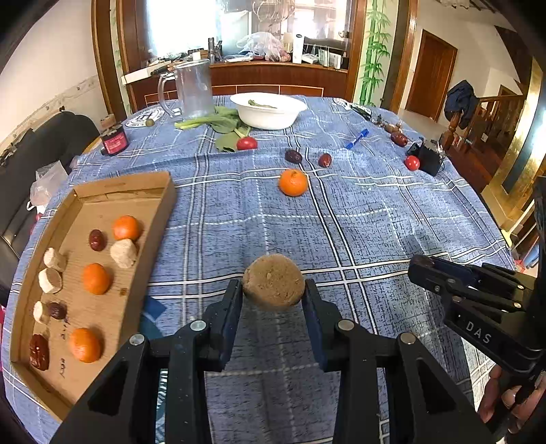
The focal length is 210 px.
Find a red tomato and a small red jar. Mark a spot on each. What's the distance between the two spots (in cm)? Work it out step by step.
Red tomato: pixel (246, 143), depth ≈ 30.4 cm
Small red jar: pixel (114, 140), depth ≈ 32.1 cm
Difference across the image ≈ 29.9 cm
Depth difference = 32.1 - 30.4 = 1.7 cm
Distance = √(difference across the image² + depth difference²) = √(29.9² + 1.7²) = 29.9 cm
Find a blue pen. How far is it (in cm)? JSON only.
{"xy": [360, 136], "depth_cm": 38.0}
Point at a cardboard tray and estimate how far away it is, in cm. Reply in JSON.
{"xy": [160, 205], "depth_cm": 19.9}
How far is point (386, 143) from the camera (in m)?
0.371
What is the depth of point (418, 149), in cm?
32.6
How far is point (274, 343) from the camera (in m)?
0.150
